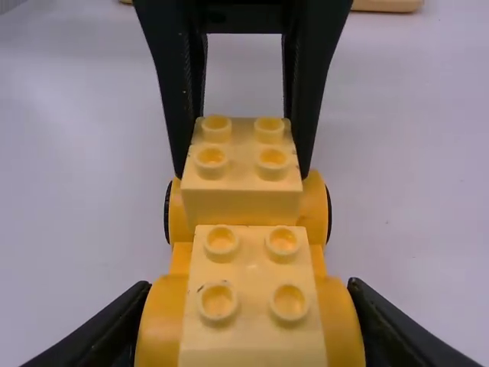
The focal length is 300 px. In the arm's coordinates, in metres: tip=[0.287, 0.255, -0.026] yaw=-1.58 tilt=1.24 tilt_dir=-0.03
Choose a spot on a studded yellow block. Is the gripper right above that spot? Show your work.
Studded yellow block: pixel (243, 202)
Going straight down, the gripper lands at: (247, 296)
Offset right in the image ≈ -0.002 m
Offset up in the image ≈ 0.015 m
Image right, in the arm's axes = (cos(yaw), sin(yaw)) = (cos(-1.58), sin(-1.58)) = (-0.009, -1.000)
Image up, in the arm's axes = (-sin(yaw), cos(yaw)) = (1.000, -0.009)
Move = offset right · image right + offset up · image up = -0.002 · (-0.009, -1.000) + 0.015 · (1.000, -0.009) = (0.015, 0.002) m
Goal = tip + move = (0.287, 0.255) + (0.015, 0.002) = (0.302, 0.257) m
Length of the move = √(0.015² + 0.002²) = 0.015 m
Lined up (within 0.02 m)? 0.015 < 0.02, so yes
